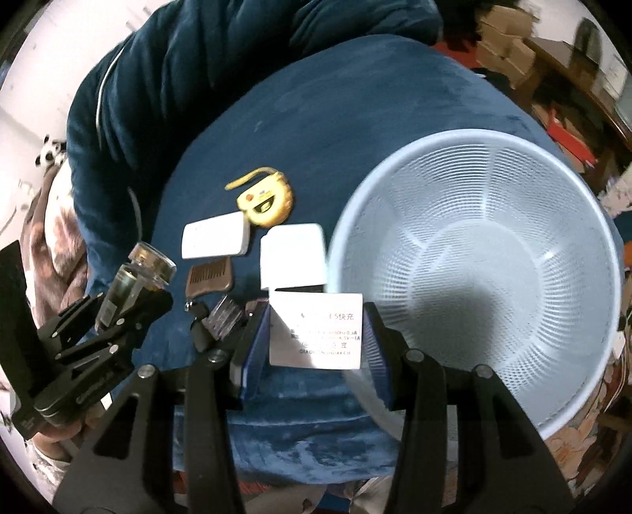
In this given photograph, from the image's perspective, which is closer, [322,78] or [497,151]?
[497,151]

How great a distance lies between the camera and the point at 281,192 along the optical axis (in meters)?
0.299

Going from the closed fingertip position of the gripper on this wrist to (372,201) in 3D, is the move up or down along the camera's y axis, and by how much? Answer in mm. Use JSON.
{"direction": "up", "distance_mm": 78}

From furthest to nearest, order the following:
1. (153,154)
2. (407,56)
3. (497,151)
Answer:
(153,154) > (407,56) > (497,151)

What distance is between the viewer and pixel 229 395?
0.066m

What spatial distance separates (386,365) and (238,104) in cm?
58.4

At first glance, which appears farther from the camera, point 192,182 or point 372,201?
point 192,182

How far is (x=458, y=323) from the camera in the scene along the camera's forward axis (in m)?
0.187

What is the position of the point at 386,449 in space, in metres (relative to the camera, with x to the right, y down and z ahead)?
(0.074, 0.197, 0.175)

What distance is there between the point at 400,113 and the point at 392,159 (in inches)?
6.54

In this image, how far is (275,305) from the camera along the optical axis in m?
0.119

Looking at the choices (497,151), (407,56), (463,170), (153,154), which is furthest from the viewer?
(153,154)

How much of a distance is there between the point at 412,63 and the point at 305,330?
0.467m

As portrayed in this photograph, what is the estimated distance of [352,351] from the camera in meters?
0.112

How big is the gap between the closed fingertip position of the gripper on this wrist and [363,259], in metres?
0.089

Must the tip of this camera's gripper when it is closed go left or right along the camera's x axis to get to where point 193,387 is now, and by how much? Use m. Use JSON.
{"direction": "left", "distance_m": 0.038}

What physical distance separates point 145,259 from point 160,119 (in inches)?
16.79

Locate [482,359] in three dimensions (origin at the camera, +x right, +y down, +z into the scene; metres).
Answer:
(0.155, 0.098, 0.166)

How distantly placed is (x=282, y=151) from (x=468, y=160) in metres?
0.269

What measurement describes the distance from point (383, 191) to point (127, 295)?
21.7 centimetres

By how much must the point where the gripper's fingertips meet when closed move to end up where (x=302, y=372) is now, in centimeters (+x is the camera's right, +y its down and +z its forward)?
(-1.1, 8.9, 10.4)

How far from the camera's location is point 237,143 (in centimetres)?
41.1

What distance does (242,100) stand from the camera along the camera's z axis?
46.8cm

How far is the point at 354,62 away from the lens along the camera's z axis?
1.217 ft

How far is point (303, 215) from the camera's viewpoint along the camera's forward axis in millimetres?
301

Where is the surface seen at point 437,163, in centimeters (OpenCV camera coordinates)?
(11.3, -8.1, 18.9)

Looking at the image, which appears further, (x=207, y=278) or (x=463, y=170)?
(x=207, y=278)
